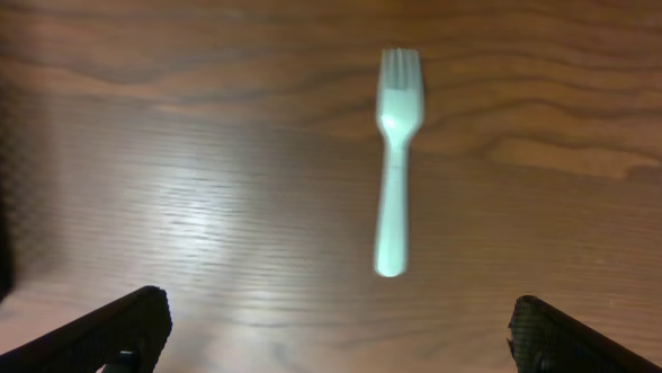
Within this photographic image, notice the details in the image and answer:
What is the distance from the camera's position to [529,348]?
3.41 inches

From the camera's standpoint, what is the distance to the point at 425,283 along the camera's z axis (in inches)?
11.08

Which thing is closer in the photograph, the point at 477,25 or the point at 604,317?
the point at 477,25

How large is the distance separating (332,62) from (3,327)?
339 millimetres

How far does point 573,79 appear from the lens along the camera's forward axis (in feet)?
0.74

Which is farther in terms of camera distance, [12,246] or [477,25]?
[12,246]

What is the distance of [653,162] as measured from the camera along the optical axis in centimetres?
24.5

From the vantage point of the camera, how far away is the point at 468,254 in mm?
272

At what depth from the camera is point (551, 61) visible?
0.22 m

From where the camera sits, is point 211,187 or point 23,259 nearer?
point 211,187

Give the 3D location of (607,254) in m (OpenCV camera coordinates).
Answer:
(0.209, 0.051, 0.270)

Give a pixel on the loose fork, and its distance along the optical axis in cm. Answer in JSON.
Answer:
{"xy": [394, 153], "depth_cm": 23.9}

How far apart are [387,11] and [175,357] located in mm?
315

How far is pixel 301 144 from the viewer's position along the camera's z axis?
244 mm

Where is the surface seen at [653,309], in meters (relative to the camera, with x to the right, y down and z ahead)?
(0.260, 0.099, 0.287)

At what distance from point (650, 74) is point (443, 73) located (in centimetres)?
13.0

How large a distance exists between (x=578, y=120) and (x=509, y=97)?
0.05m

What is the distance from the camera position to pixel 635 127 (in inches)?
9.29
